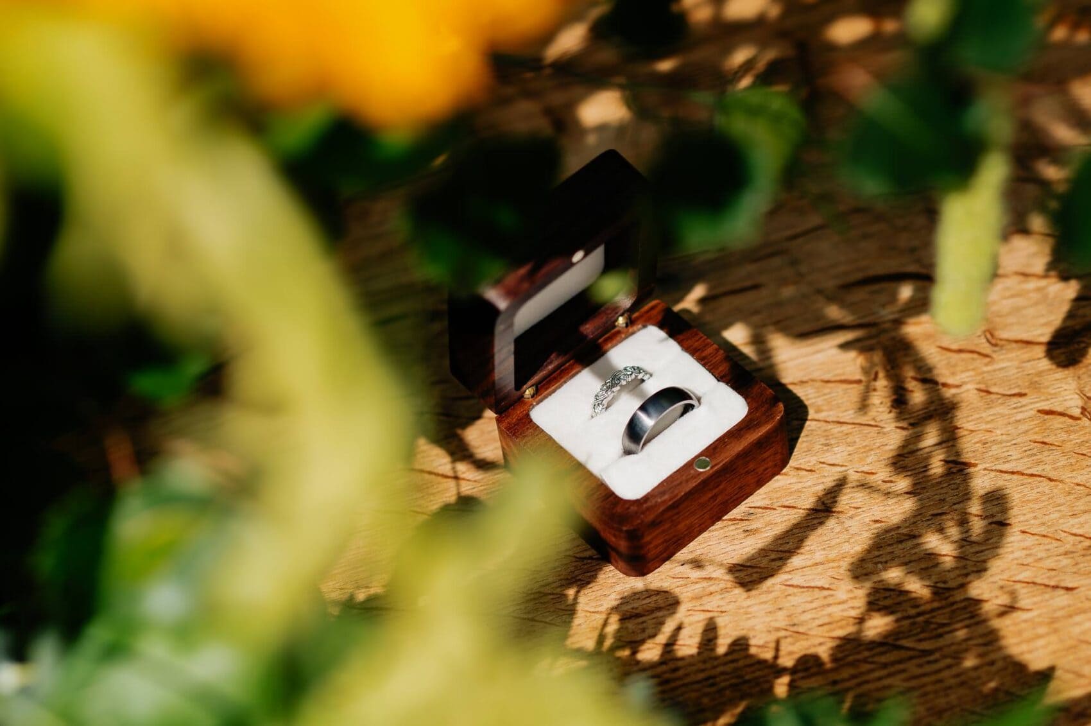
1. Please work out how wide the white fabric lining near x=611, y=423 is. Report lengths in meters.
~0.048 meters
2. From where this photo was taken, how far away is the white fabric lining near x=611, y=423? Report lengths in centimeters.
~45.4 centimeters
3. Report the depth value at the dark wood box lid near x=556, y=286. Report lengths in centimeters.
~45.0 centimeters
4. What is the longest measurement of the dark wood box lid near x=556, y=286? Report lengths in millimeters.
~65 millimeters
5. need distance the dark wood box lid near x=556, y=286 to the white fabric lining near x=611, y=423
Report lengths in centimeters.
~3.6 centimeters
